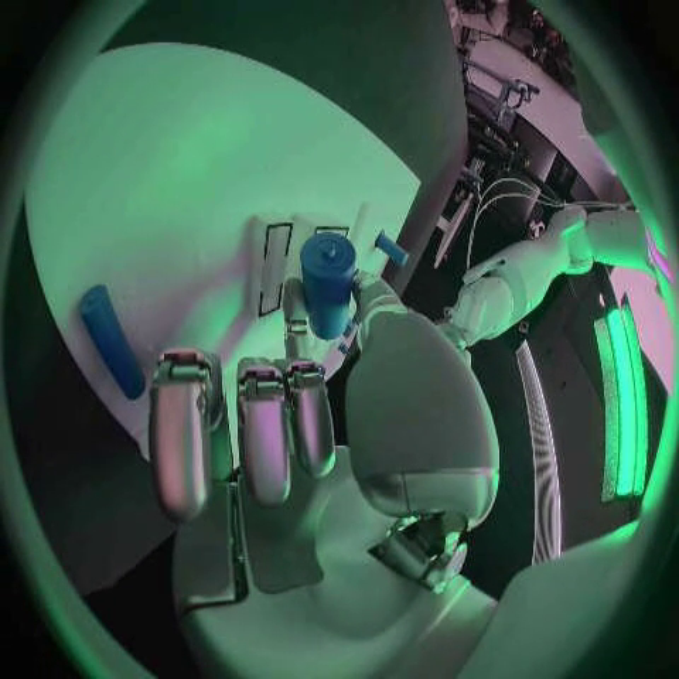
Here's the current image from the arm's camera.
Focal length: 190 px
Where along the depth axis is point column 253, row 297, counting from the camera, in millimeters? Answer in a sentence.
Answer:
The estimated depth of point column 253, row 297 from the camera is 131 mm.
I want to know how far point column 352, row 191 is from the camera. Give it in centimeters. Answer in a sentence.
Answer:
The range from the camera to point column 352, row 191 is 15.0 cm.
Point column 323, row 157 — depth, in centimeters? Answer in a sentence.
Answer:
Point column 323, row 157 is at a depth of 10.7 cm.
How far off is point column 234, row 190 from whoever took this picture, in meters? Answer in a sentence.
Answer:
Point column 234, row 190 appears at a camera distance of 0.078 m.
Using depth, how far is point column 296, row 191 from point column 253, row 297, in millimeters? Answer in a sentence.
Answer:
Point column 296, row 191 and point column 253, row 297 sit about 67 mm from each other.
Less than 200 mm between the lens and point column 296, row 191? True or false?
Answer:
true
